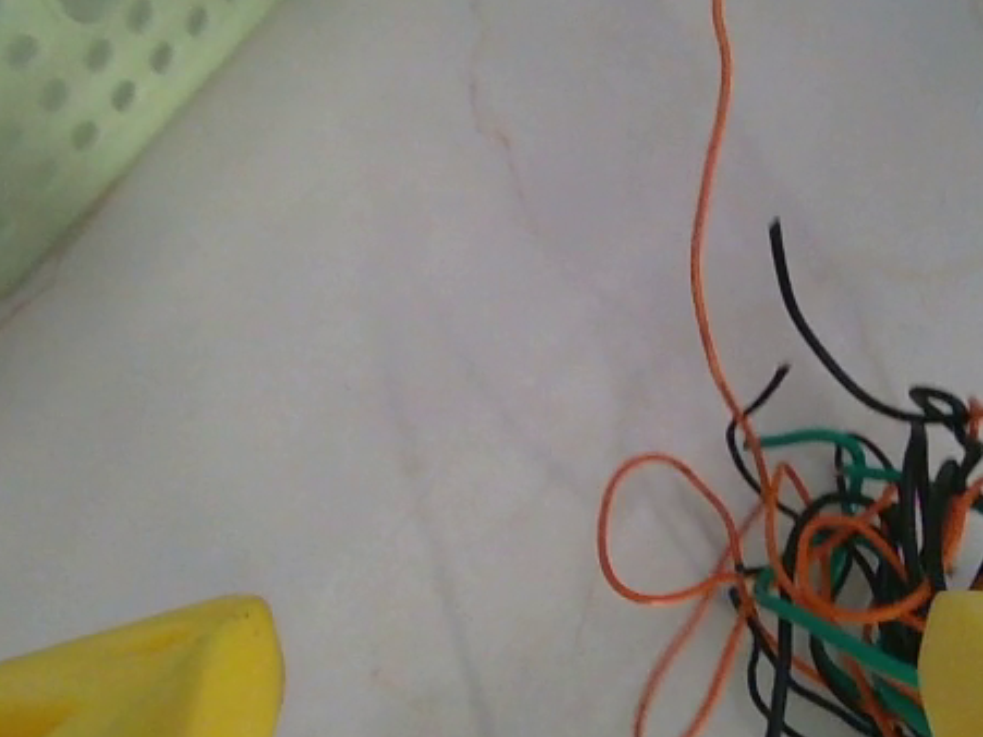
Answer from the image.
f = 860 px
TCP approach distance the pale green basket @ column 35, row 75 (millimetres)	119
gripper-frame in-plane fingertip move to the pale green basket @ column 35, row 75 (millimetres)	122 to the left, 40 up
